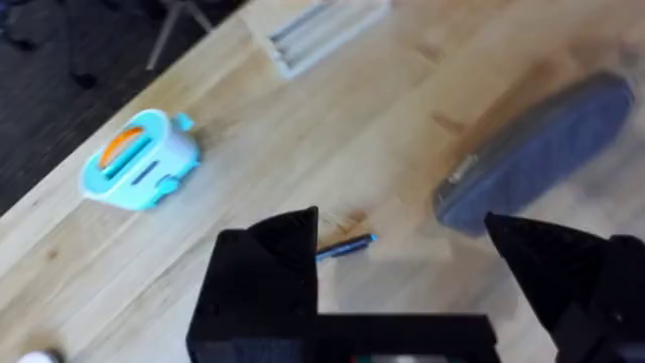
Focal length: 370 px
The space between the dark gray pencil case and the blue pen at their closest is 7.4 cm.
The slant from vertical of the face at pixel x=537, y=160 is 26 deg.
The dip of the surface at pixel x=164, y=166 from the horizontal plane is 78 deg.
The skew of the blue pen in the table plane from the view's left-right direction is 17 deg.
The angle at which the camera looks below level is 70 deg.
